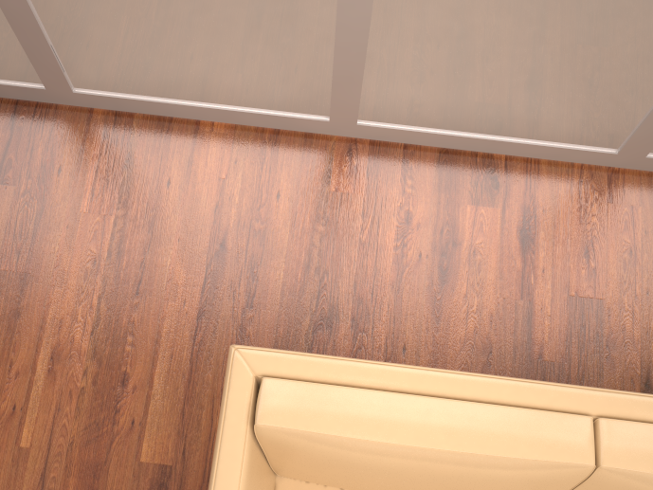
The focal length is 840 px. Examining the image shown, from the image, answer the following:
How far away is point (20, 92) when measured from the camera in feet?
10.0

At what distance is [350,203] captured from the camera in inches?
119

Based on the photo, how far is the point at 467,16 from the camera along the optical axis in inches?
93.1

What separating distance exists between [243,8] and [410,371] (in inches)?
45.7

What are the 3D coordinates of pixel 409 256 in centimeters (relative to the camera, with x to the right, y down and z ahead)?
(29, 4, 296)

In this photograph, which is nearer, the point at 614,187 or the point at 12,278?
the point at 12,278

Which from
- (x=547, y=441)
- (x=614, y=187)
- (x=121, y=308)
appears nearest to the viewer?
(x=547, y=441)

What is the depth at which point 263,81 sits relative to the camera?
2803mm

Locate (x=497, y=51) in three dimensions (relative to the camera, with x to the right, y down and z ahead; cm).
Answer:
(50, -57, 250)

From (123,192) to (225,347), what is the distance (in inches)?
26.9

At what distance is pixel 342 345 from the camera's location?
9.33 ft

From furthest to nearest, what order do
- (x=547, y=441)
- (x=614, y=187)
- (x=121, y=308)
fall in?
(x=614, y=187) → (x=121, y=308) → (x=547, y=441)

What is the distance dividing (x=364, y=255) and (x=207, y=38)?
91 centimetres

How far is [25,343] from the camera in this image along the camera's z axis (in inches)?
111

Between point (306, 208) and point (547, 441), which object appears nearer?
point (547, 441)

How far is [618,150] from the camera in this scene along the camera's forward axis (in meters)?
2.97

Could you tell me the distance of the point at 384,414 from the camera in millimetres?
1942

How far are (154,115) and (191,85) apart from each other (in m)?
0.31

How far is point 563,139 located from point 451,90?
491 mm

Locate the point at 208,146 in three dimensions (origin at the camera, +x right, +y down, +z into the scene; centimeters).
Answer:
(-43, -36, 309)

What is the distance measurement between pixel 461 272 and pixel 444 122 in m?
0.52

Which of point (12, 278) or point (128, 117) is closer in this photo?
point (12, 278)

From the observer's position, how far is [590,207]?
3.05 m
